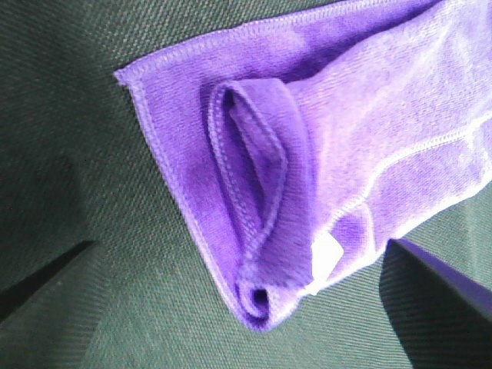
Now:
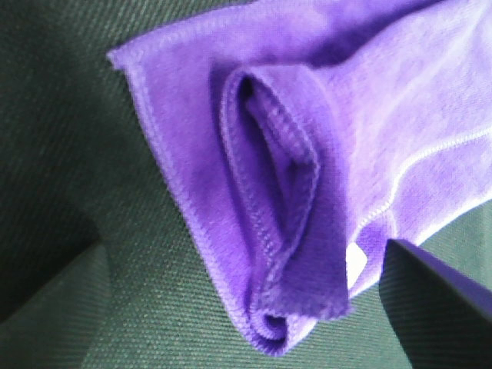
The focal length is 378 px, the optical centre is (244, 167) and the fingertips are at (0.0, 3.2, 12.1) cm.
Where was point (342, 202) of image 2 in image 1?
[306, 191]
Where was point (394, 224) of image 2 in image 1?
[371, 217]
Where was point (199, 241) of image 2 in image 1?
[194, 229]
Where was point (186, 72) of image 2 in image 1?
[180, 86]
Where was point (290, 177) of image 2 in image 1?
[266, 173]
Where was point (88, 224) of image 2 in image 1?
[98, 214]
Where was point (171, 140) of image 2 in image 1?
[168, 142]
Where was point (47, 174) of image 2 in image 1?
[66, 169]
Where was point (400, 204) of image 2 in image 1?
[380, 200]
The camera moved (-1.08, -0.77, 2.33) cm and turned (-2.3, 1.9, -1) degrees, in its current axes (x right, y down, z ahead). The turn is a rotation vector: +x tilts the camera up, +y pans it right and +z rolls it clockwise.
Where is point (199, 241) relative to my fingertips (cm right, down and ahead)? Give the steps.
In image 1: (194, 229)
Lens distortion: small
Without the rotation = (194, 229) rotated by (2.3, -1.9, 1) degrees = (181, 213)
Parallax in y = 213 − 241 = -28 px
Pixels from centre = 213 − 167 = 46 px
Depth = (focal length × move down − pixels from centre × move ahead) ÷ parallax = (378 × (-0.77) − 46 × 2.33) ÷ (-28) = (-291.06 − 107.18) ÷ (-28) = -398.24 ÷ (-28) = 14.2 cm
Right of the camera = (x − centre x) × depth ÷ focal length = (199 − 244) × 14.2 ÷ 378 = -1.7 cm
Down from the camera = (y − centre y) × depth ÷ focal length = (241 − 167) × 14.2 ÷ 378 = 2.8 cm
From the fingertips = (right, down, depth) − fingertips = (-1.7, 2.8, 14.2) − (0.0, 3.2, 12.1) = (-1.7, -0.4, 2.1) cm
If I closed now, would that point be between the fingertips? no
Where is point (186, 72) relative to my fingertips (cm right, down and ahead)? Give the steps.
In image 1: (180, 86)
Lens distortion: small
Without the rotation = (180, 86) rotated by (2.3, -1.9, 1) degrees = (168, 68)
Parallax in x = 168 − 186 = -18 px
Pixels from centre = 168 − 244 = -76 px
Depth = (focal length × move right − pixels from centre × move ahead) ÷ parallax = (378 × (-1.08) − (-76) × 2.33) ÷ (-18) = (-408.24 − (-177.08)) ÷ (-18) = -231.16 ÷ (-18) = 12.8 cm
Right of the camera = (x − centre x) × depth ÷ focal length = (186 − 244) × 12.8 ÷ 378 = -2.0 cm
Down from the camera = (y − centre y) × depth ÷ focal length = (72 − 167) × 12.8 ÷ 378 = -3.2 cm
From the fingertips = (right, down, depth) − fingertips = (-2.0, -3.2, 12.8) − (0.0, 3.2, 12.1) = (-2.0, -6.4, 0.7) cm
If I closed now, would that point be between the fingertips? no
